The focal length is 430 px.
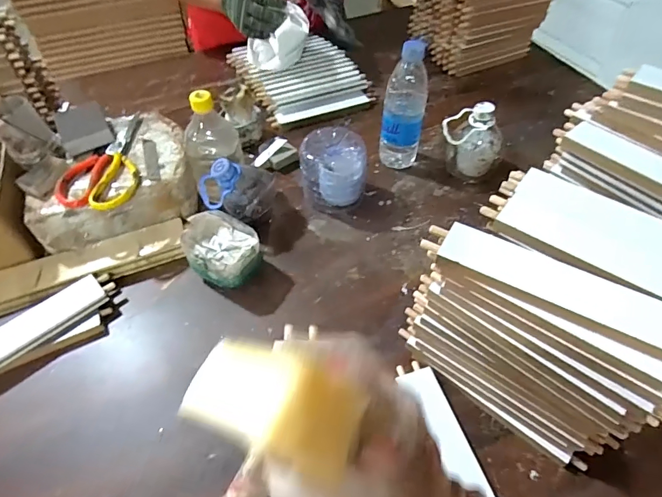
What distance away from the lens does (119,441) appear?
0.481 meters

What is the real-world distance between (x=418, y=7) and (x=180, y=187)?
0.696 meters

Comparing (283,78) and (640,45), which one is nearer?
(283,78)

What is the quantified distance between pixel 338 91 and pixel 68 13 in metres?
1.223

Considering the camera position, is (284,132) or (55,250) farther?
(284,132)

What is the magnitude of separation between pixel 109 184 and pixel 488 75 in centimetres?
79.8

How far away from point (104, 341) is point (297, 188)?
370mm

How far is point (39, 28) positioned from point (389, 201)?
58.90 inches

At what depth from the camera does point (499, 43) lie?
0.911 m

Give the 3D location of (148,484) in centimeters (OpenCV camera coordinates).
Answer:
(-19.6, 25.4, 45.8)

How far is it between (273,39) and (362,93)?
206 mm

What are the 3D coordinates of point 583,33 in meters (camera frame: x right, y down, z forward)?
(0.862, -0.734, 1.454)

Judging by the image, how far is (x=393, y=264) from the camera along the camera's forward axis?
619mm

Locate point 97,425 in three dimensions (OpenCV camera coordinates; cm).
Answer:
(-26.9, 20.3, 49.0)

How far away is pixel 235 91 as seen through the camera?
2.409 ft

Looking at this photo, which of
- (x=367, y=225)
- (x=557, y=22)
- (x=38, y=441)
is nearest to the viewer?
(x=38, y=441)

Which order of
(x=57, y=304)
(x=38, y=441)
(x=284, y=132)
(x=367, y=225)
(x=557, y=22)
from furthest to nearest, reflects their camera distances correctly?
(x=557, y=22)
(x=284, y=132)
(x=367, y=225)
(x=57, y=304)
(x=38, y=441)

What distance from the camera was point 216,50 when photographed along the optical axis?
107.8cm

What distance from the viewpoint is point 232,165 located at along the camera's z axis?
1.968 ft

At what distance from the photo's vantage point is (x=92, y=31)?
1573mm

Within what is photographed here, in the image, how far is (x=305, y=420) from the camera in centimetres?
19.4

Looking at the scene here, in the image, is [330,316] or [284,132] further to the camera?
[284,132]

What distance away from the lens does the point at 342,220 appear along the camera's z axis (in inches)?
26.80
